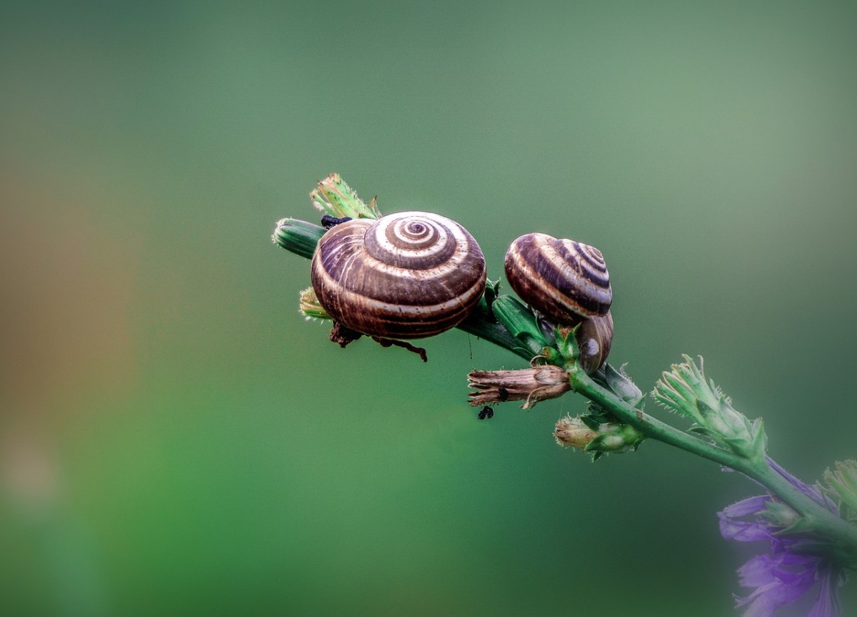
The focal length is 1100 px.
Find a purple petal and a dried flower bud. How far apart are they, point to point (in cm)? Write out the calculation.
Purple petal: at (745, 526), depth ≈ 14.1 cm
Dried flower bud: at (518, 385), depth ≈ 12.4 cm
Difference across the image ≈ 3.6 cm
Depth difference = 14.1 - 12.4 = 1.7 cm
Total distance = √(difference across the image² + depth difference²) = √(3.6² + 1.7²) = 4.0 cm
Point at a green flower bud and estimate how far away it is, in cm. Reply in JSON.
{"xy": [708, 410], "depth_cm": 13.1}
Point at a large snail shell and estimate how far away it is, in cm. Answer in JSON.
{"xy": [399, 274], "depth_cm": 12.1}
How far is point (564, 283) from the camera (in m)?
0.125
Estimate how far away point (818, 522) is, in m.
0.125
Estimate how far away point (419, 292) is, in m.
0.121
